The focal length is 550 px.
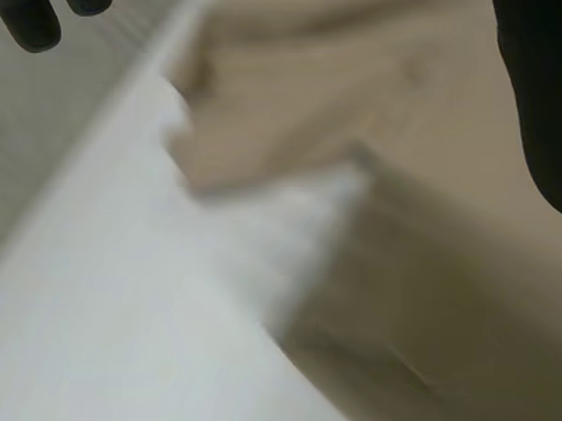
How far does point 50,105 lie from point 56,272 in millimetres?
244

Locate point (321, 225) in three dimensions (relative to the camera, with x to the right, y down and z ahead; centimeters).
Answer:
(2.5, 0.9, 35.4)

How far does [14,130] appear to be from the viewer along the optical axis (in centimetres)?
66.6

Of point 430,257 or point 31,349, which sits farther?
point 31,349

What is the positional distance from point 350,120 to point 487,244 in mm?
144

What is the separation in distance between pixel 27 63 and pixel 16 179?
5.84 inches

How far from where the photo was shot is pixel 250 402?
1.052 ft

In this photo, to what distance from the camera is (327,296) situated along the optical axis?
0.323 m

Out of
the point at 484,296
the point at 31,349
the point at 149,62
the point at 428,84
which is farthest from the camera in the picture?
the point at 149,62

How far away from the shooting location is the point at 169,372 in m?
0.374

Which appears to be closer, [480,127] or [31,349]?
[480,127]

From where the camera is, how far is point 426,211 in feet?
1.013

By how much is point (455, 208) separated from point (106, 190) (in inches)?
15.63

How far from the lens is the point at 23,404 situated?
468 millimetres

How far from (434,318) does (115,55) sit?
58.8 centimetres

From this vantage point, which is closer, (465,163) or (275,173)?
(465,163)

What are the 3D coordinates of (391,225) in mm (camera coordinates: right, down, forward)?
(63, 8, 320)

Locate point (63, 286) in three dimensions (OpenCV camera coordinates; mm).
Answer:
(-213, 74, 530)

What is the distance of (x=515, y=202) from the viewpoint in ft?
0.912

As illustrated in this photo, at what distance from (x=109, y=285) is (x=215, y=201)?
128 mm

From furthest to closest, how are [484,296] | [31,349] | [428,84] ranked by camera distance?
[31,349], [428,84], [484,296]

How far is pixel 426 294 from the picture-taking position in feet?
0.934

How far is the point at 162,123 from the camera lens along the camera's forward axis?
0.566 metres
